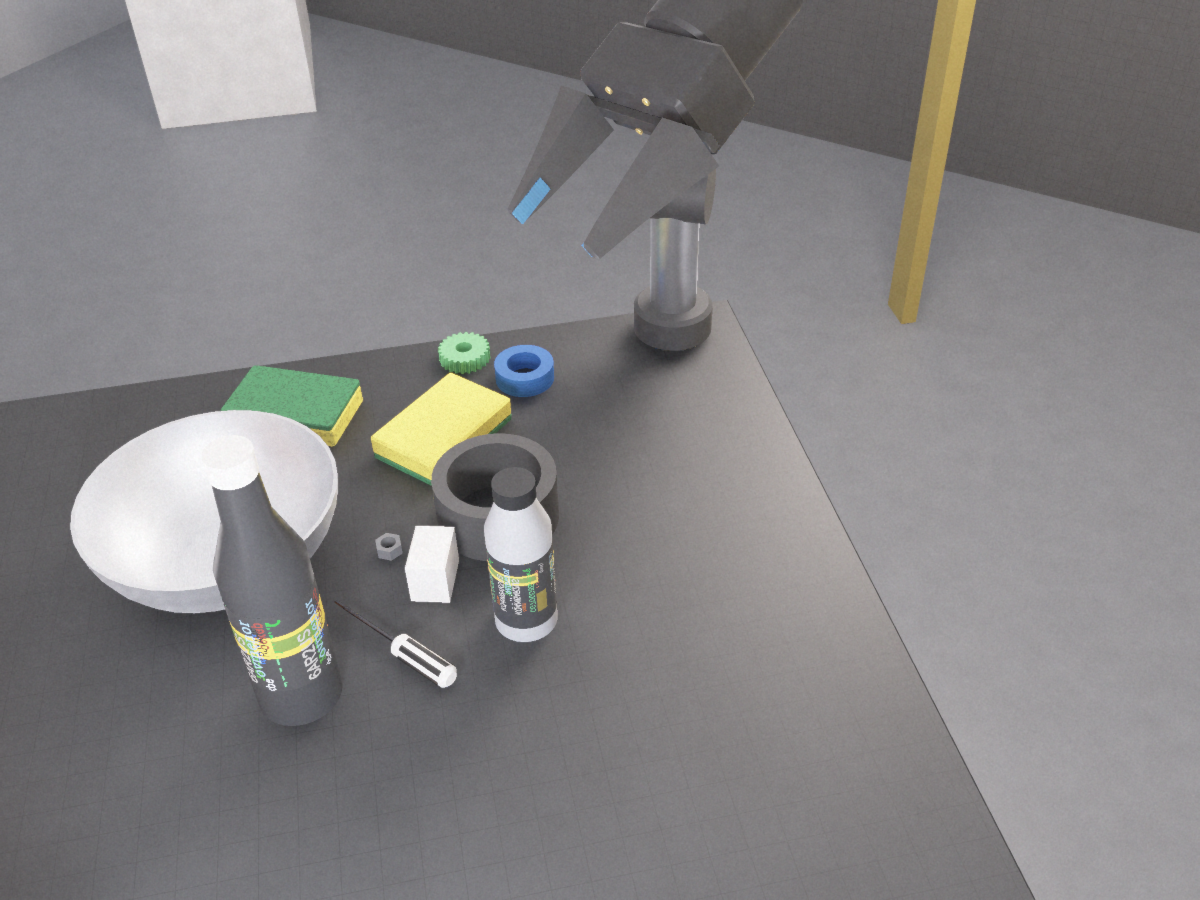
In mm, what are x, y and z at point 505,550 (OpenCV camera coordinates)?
(-65, 69, 829)

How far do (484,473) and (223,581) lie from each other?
0.298m

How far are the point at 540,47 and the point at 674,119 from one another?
328.3 centimetres

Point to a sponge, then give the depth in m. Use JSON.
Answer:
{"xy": [439, 425], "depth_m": 1.043}

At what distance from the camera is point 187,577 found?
94.4cm

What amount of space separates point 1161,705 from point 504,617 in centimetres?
148.5

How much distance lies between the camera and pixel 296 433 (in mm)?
980

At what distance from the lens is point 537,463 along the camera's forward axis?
0.975 meters

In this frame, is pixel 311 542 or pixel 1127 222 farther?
pixel 1127 222

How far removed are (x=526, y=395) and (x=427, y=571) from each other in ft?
0.851

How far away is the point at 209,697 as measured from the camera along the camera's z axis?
861 mm

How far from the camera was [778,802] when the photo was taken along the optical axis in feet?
2.585

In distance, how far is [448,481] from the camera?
3.181 feet

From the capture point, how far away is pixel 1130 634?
206.4cm

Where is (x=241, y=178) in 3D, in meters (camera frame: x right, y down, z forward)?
(-0.995, -0.754, 3.330)

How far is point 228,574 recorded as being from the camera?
2.454ft

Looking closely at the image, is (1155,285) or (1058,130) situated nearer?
(1155,285)

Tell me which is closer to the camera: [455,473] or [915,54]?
[455,473]
